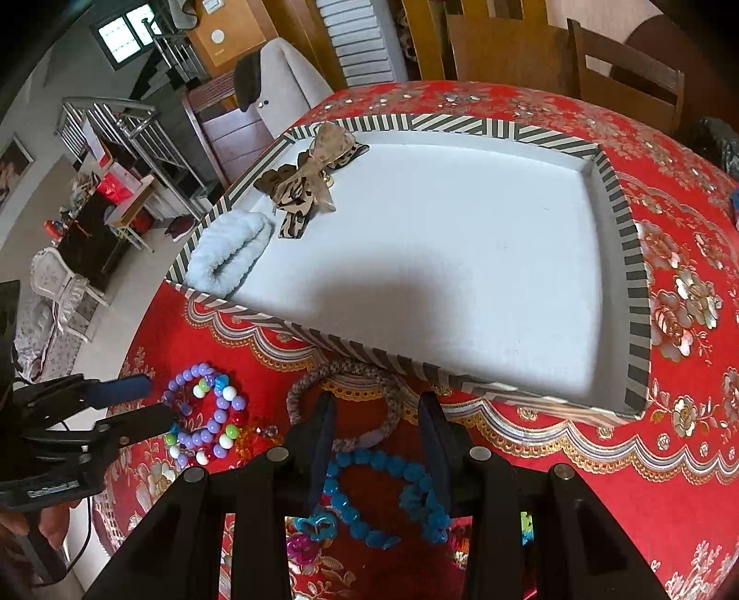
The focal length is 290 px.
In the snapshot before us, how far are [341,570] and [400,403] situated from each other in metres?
0.100

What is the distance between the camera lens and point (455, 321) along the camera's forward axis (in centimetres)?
15.3

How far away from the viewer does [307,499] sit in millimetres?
64

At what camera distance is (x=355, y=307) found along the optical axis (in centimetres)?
17.3

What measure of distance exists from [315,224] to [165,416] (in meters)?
0.178

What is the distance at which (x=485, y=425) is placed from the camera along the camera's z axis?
12.9 cm

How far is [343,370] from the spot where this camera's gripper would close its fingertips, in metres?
0.035

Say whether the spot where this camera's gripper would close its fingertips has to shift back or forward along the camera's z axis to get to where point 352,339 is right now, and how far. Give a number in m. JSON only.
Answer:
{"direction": "forward", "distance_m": 0.035}

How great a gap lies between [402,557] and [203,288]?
206 mm

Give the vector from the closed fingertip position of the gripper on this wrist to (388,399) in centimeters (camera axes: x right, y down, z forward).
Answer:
(0.7, 0.1, 1.5)

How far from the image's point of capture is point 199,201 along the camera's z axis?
1.700 m

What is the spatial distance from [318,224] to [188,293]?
0.119m

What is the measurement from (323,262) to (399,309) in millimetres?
70

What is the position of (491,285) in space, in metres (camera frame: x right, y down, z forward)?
(0.070, -0.025, 0.158)

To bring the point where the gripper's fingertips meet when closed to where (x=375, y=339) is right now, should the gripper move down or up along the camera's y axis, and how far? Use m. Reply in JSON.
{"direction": "up", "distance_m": 0.030}

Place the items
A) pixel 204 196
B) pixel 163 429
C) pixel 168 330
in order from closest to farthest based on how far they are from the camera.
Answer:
1. pixel 163 429
2. pixel 168 330
3. pixel 204 196

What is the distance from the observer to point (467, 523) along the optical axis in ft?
0.355

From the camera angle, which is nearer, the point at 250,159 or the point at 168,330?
the point at 168,330

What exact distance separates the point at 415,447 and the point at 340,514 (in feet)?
0.174

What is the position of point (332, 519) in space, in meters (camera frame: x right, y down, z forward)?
(-0.020, 0.098, 0.121)

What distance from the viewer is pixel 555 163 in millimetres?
189

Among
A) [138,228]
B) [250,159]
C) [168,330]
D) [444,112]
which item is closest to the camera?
[168,330]

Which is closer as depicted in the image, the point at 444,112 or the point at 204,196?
the point at 444,112

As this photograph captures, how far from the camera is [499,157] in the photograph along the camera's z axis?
0.679 feet

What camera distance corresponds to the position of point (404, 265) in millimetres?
178

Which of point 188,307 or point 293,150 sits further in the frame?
point 293,150

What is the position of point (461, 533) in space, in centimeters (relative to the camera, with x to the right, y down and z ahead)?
(4.2, 9.8, 10.5)
